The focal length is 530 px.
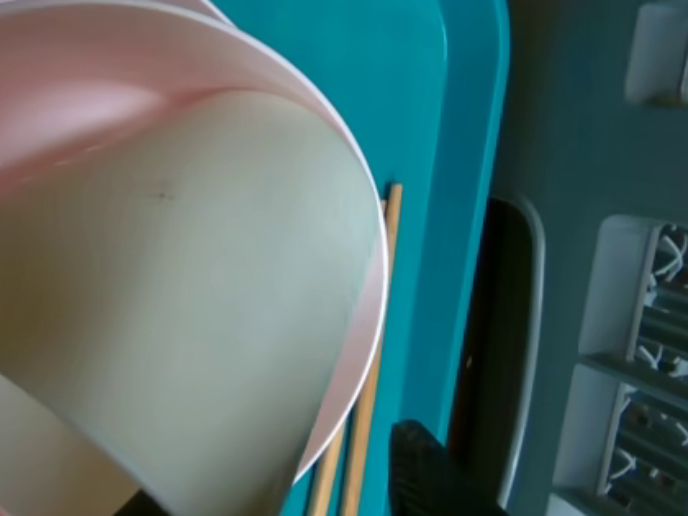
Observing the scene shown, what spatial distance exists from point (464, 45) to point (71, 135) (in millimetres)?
132

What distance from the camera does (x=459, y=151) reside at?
0.193 metres

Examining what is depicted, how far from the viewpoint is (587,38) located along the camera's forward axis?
175mm

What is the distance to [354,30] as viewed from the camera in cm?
16.7

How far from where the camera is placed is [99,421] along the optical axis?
2.37 inches

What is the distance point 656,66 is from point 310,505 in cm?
19.0

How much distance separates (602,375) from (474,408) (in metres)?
0.063

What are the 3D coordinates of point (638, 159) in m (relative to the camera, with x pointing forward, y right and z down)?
(0.166, 0.090, -0.030)

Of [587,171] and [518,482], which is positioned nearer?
[587,171]

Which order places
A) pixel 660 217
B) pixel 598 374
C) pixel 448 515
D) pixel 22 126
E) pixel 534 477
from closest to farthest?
pixel 448 515
pixel 22 126
pixel 660 217
pixel 598 374
pixel 534 477

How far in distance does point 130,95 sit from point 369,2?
0.087m

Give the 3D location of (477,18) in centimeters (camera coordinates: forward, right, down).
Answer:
(18.0, 4.5, -8.0)

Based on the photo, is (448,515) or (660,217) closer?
(448,515)

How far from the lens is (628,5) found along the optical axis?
0.165 meters

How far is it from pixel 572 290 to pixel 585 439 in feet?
0.175

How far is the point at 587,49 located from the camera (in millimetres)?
175

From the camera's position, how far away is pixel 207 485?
0.068 metres

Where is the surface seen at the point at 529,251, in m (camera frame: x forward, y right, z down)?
(0.197, 0.067, -0.002)

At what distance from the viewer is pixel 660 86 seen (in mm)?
161

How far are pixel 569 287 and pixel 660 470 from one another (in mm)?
63

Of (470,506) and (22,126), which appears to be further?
(22,126)

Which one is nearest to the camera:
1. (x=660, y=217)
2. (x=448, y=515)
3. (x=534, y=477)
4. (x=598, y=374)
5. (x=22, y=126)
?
(x=448, y=515)

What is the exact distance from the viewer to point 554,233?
0.189m
